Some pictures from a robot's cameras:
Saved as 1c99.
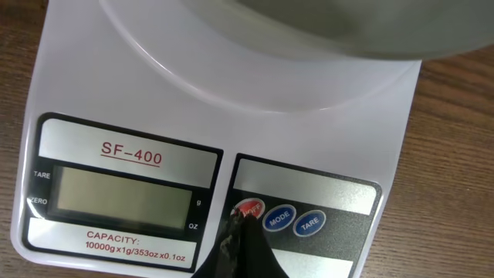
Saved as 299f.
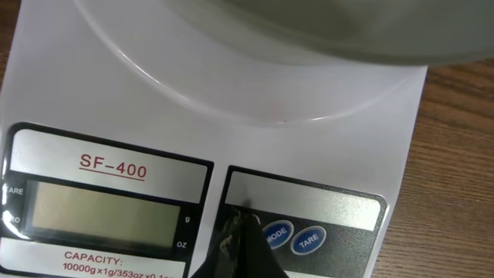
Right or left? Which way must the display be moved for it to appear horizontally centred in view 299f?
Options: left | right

right

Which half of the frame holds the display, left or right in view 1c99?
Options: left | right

left

